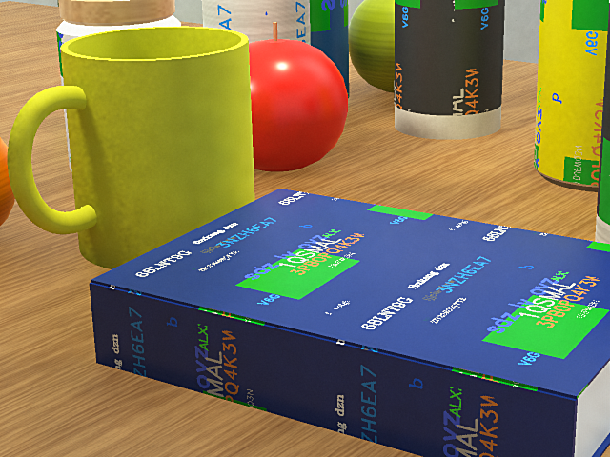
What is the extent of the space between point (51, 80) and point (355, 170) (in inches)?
13.62

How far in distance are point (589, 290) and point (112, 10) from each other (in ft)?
1.02

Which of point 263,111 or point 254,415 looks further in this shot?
point 263,111

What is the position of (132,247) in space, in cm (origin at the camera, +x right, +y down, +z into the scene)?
(-7.6, 0.8, 51.6)

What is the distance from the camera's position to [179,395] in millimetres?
408

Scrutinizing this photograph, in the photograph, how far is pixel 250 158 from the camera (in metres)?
0.54

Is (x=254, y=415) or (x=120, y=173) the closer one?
(x=254, y=415)

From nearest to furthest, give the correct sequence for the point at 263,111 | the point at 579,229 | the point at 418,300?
1. the point at 418,300
2. the point at 579,229
3. the point at 263,111

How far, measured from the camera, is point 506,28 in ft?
11.63

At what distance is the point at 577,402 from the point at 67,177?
39.8cm

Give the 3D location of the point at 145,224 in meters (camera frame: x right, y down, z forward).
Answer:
(-0.069, -0.002, 0.511)

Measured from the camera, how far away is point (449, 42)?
69.7 centimetres

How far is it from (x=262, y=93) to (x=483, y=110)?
0.16 meters

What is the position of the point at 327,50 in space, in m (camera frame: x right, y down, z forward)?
(0.015, -0.117, 0.771)

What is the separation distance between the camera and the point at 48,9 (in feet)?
4.10

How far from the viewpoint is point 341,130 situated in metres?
0.65

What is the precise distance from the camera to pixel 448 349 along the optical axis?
0.36m

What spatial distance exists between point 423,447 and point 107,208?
209mm

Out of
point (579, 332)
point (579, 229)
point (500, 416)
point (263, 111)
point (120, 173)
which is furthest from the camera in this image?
point (263, 111)

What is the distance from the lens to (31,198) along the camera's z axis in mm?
495

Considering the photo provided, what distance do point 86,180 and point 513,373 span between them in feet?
0.80

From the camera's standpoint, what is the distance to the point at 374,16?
0.80 m
